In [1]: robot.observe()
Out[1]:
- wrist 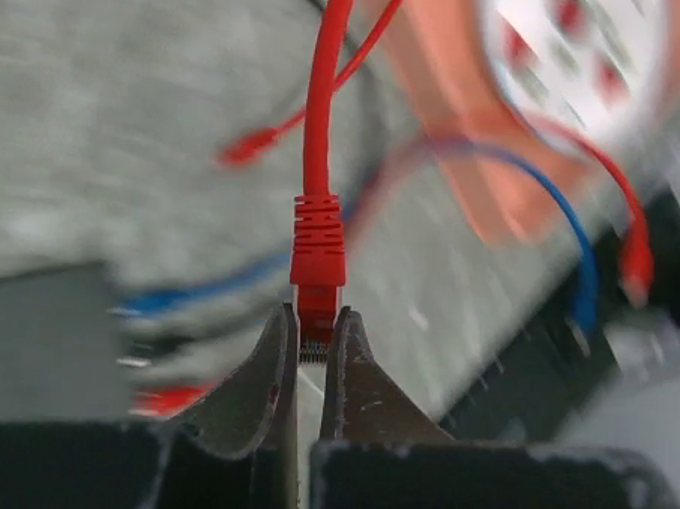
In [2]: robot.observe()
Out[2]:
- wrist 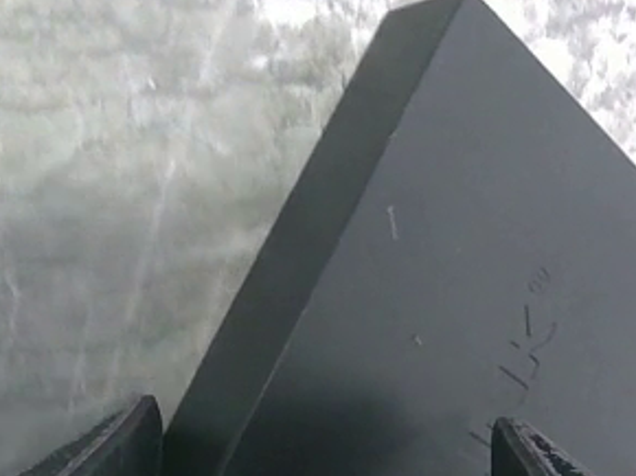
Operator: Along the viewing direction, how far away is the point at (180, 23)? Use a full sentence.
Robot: The distance from the camera to the point at (180, 23) is 0.157 m.
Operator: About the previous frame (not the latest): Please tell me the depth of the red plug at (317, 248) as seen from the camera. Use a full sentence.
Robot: The distance from the camera to the red plug at (317, 248) is 0.138 m.
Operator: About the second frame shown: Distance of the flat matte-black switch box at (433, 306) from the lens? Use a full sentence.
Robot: The depth of the flat matte-black switch box at (433, 306) is 0.148 m.
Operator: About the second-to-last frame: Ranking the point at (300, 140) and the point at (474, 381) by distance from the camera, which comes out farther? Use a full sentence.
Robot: In terms of distance to the camera, between the point at (300, 140) and the point at (474, 381) the larger belongs to the point at (474, 381).
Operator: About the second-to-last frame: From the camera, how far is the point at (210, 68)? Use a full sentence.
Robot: The camera sees the point at (210, 68) at a depth of 0.343 m.
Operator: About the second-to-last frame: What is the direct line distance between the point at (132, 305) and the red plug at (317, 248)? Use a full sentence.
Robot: Taking depth into account, the point at (132, 305) and the red plug at (317, 248) are 0.230 m apart.
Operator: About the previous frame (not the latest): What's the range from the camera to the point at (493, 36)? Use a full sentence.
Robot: The point at (493, 36) lies at roughly 0.402 m from the camera.
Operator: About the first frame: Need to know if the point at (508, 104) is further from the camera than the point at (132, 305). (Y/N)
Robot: Y.
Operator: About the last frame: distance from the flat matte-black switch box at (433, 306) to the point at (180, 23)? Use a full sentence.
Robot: Measured in 3D, the distance from the flat matte-black switch box at (433, 306) to the point at (180, 23) is 0.067 m.
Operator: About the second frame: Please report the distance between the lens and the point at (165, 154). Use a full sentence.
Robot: From the lens, the point at (165, 154) is about 0.156 m away.
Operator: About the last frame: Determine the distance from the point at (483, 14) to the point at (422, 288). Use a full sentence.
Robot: The Euclidean distance from the point at (483, 14) to the point at (422, 288) measures 0.050 m.
